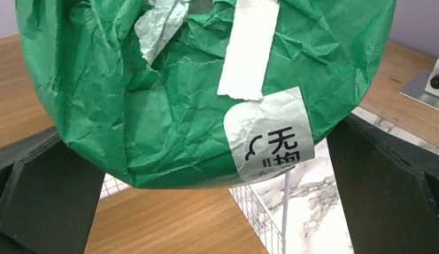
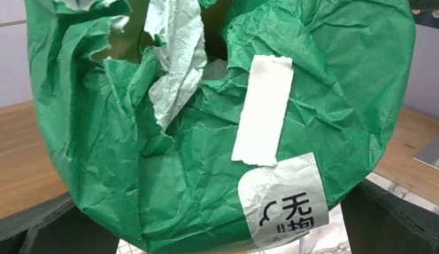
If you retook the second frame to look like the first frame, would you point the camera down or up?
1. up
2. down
2

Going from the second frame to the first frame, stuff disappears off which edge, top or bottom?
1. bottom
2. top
2

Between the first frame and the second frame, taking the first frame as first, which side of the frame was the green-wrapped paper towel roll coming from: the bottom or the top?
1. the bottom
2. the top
2

